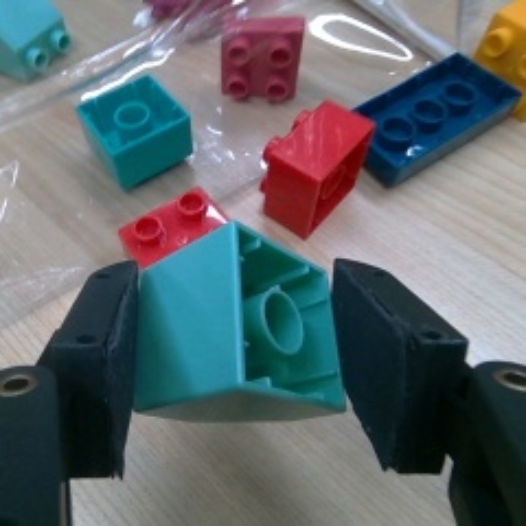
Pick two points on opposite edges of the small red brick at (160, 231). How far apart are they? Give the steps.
True span ≈ 2.9 cm
Edge pixels: (128, 250), (210, 204)
Apparent span = sqrt((210 - 128)^2 + (250 - 204)^2) = 94 px
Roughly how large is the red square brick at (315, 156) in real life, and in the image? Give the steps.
True span ≈ 4.3 cm
Edge pixels: (273, 220), (346, 110)
Apparent span = sqrt((346 - 273)^2 + (220 - 110)^2) = 132 px
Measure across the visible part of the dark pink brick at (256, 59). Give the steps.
True span ≈ 3.0 cm
Edge pixels: (220, 59), (299, 59)
Apparent span = 299 - 220 = 79 px
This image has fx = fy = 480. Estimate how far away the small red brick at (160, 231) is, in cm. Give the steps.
Distance from the camera = focal length * true span / apparent span = 480 * 2.9 / 94 = 14.8 cm
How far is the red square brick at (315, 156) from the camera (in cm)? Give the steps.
Distance from the camera = focal length * true span / apparent span = 480 * 4.3 / 132 = 15.6 cm
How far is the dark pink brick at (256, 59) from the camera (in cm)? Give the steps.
Distance from the camera = focal length * true span / apparent span = 480 * 3.0 / 79 = 18.2 cm
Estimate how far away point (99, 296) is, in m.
0.082
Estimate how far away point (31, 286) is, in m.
0.164
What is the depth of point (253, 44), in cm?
18.1
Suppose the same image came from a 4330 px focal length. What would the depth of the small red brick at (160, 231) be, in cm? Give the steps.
Distance from the camera = focal length * true span / apparent span = 4330 * 2.9 / 94 = 133.6 cm
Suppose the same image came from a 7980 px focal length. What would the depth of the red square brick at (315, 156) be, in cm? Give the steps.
Distance from the camera = focal length * true span / apparent span = 7980 * 4.3 / 132 = 260.0 cm
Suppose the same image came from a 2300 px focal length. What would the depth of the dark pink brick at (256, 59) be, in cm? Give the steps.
Distance from the camera = focal length * true span / apparent span = 2300 * 3.0 / 79 = 87.3 cm
